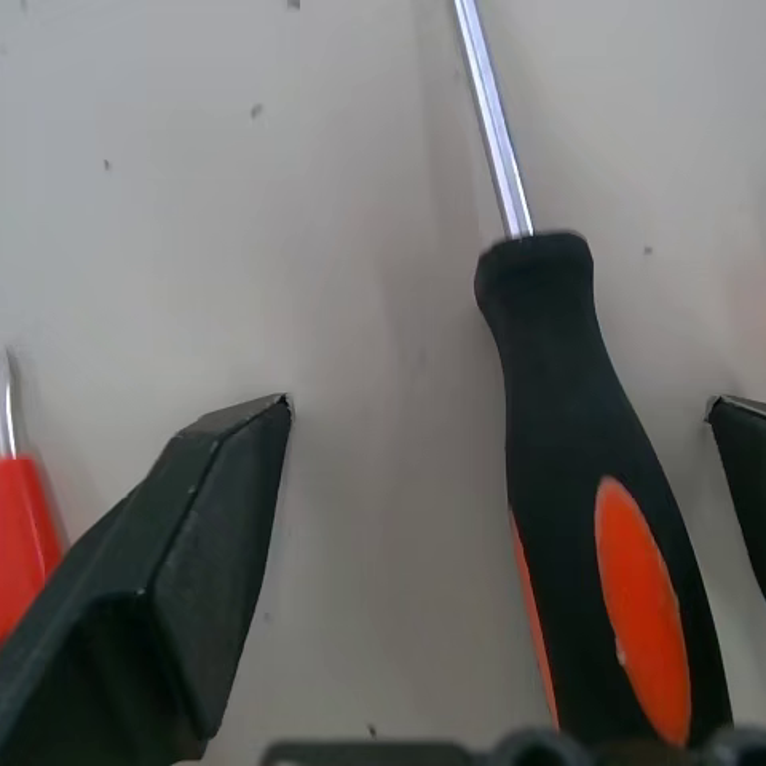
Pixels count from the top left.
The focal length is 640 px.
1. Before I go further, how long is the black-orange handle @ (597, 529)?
about 70 mm
